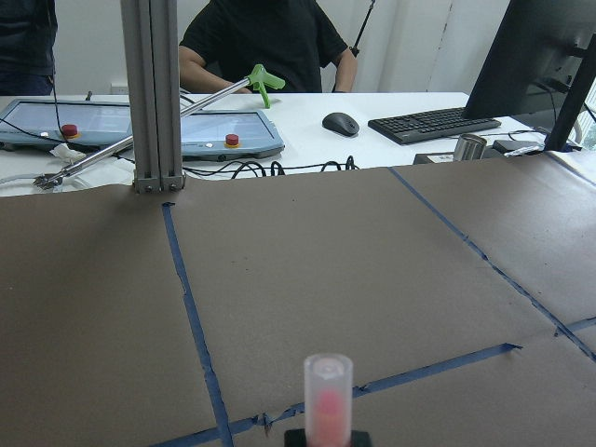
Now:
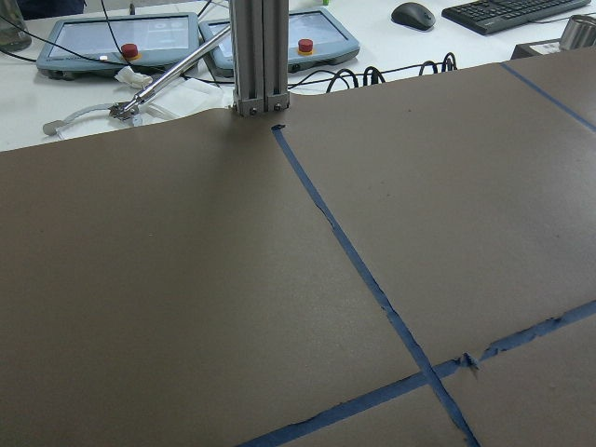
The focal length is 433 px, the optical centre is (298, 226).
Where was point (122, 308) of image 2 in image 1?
out of view
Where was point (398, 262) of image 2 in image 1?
[233, 328]
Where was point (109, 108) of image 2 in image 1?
[35, 178]
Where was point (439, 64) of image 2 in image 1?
[342, 165]
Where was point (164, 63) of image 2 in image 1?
[100, 144]
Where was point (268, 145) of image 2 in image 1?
[153, 219]
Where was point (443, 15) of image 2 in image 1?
[369, 125]
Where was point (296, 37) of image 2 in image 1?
[226, 132]
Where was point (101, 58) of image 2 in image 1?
[41, 134]
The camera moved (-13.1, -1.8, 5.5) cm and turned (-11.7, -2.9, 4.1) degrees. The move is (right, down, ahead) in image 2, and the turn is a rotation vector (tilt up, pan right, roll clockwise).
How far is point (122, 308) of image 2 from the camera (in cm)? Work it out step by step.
Same point in image 1: out of view, so can't triangulate
Depth: about 35.7 cm
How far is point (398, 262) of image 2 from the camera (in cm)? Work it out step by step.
Same point in image 1: (233, 328)
Lens distortion: small
Without the rotation = (233, 328) rotated by (11.7, 2.9, -4.1) degrees = (261, 241)
Disparity in x = 261 - 398 = -137 px
Pixels from centre = 261 - 298 = -37 px
Depth = (focal length * move right - pixels from centre * move ahead) / disparity = (433 * (-13.1) - (-37) * 5.5) / (-137) = (-5672.3 - (-203.5)) / (-137) = -5468.8 / (-137) = 39.9 cm
